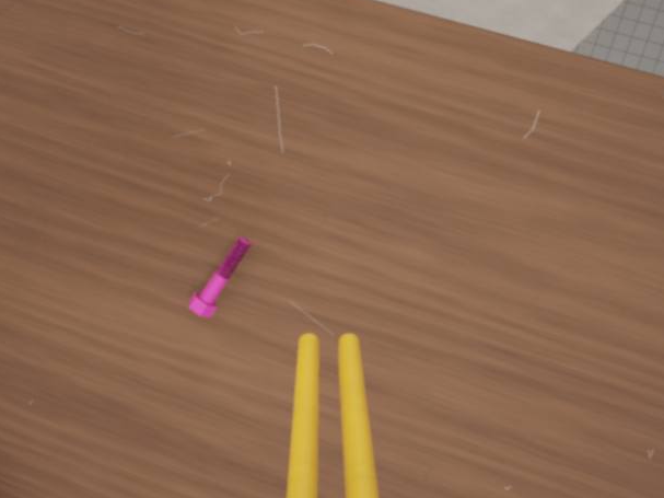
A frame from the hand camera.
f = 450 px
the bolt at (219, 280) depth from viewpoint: 9.2 inches
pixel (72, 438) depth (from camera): 10.2 inches
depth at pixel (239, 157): 9.5 inches
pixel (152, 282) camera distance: 9.8 inches
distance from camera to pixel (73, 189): 9.9 inches
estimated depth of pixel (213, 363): 9.7 inches
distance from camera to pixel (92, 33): 9.7 inches
